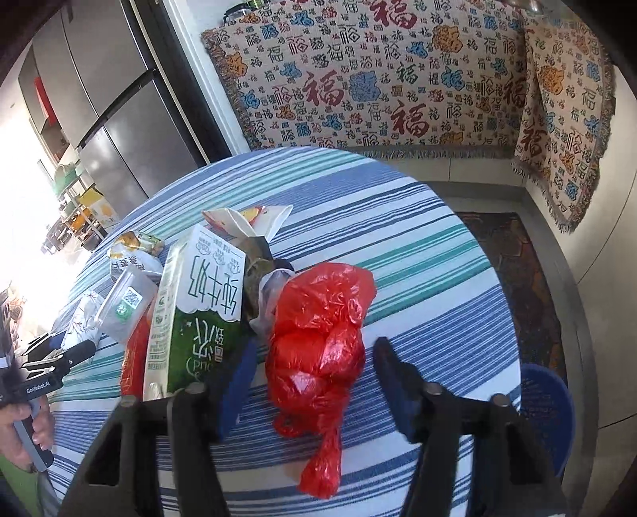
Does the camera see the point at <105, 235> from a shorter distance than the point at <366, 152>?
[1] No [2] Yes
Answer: [1]
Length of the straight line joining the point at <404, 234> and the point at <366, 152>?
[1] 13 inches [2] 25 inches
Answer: [2]
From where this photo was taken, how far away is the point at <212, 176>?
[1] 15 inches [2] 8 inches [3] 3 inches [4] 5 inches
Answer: [1]
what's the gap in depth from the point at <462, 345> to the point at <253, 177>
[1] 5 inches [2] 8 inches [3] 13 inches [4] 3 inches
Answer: [2]
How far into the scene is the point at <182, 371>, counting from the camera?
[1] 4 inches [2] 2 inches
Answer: [1]
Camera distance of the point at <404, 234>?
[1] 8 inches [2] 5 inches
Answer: [1]
